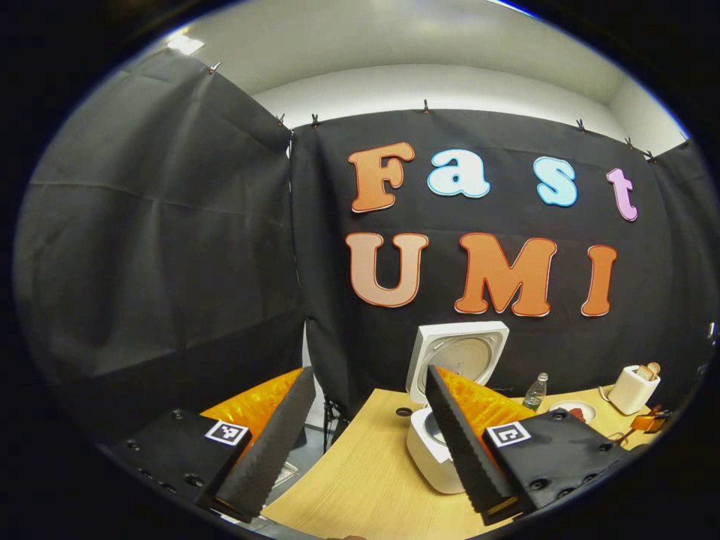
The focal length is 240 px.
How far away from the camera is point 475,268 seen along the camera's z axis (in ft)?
2.424

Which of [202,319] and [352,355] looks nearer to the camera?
[202,319]

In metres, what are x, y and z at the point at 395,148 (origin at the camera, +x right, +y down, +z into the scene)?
(0.141, -0.563, 0.851)

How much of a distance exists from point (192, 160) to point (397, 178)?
722mm

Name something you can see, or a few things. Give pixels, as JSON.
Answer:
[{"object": "rice cooker", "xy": [439, 449]}]

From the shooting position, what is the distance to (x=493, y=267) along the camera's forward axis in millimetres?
715

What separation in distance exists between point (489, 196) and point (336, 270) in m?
0.685

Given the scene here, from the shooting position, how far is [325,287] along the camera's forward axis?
99.8 cm

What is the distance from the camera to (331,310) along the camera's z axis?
1.007m

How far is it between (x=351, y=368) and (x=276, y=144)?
4.050 ft

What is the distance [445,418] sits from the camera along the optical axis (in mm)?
94

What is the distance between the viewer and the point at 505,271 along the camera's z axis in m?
0.699

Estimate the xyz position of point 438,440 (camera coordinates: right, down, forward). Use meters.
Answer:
(0.151, 0.383, 0.339)

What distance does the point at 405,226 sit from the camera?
2.750ft

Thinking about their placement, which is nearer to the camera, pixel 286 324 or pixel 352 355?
pixel 286 324

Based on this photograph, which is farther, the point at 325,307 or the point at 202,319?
the point at 325,307

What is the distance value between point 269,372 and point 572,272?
1.175 m

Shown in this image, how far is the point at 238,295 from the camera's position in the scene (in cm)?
66.1
